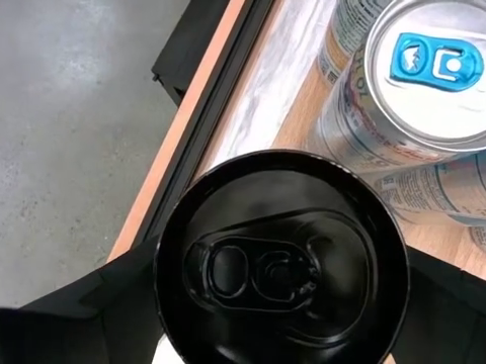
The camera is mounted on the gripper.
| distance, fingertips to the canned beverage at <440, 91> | 6.9 centimetres |
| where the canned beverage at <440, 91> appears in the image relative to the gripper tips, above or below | above |
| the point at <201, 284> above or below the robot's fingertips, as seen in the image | below |
